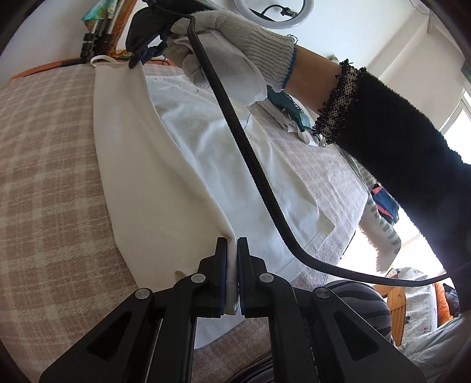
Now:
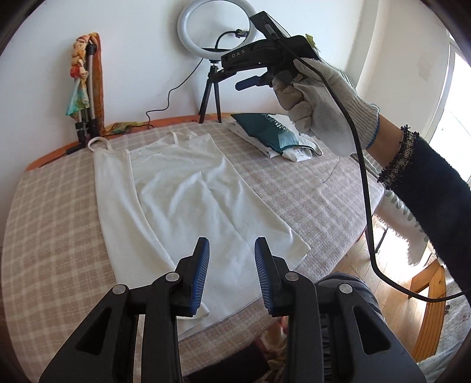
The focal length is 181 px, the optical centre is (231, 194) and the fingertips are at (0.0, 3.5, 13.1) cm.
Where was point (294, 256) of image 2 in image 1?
[323, 231]
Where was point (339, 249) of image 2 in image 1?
[348, 235]
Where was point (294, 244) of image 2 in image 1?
[320, 219]
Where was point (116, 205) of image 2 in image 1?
[124, 123]
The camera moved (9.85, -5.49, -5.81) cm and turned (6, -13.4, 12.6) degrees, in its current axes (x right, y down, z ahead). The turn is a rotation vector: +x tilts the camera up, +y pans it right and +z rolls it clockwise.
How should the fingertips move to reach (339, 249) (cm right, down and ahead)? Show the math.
Match in image 1: (348, 235)
Lens distortion: too large to triangulate
Depth ≈ 27.7 cm
Right of the camera ≈ 19.7 cm
Down from the camera ≈ 10.2 cm
From the fingertips = (right, down, depth) − fingertips = (19.7, 10.2, 27.7) − (0.0, 3.5, 13.1) = (19.7, 6.7, 14.6) cm
Between the fingers? no
